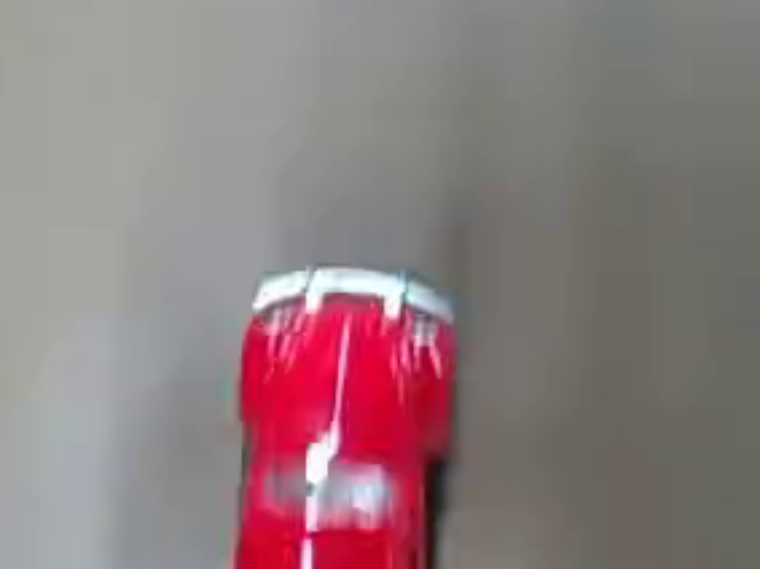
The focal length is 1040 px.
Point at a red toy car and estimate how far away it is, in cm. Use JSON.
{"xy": [334, 543], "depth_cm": 21.4}
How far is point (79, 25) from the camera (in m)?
0.243
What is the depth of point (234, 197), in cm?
24.2
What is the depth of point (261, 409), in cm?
22.1
